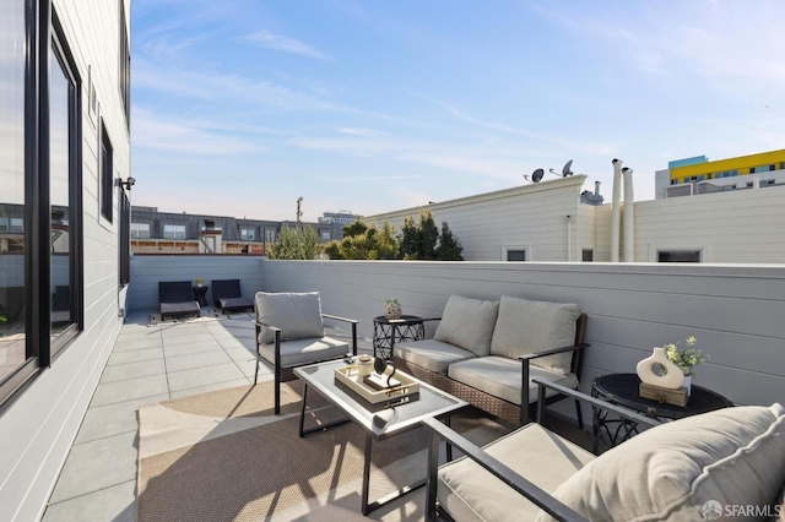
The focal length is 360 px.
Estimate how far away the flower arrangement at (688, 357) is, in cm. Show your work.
Endpoints: (670, 343), (691, 375)
Real span ≈ 20.5 cm
Apparent span = √((691 - 670)² + (375 - 343)²) = 38 px
Depth = focal length · real span / apparent span = 360 · 20.5 / 38 = 194.2 cm
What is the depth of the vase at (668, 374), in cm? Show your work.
Endpoints: (653, 349), (683, 385)
Real span ≈ 25.1 cm
Apparent span = √((683 - 653)² + (385 - 349)²) = 47 px
Depth = focal length · real span / apparent span = 360 · 25.1 / 47 = 192.3 cm
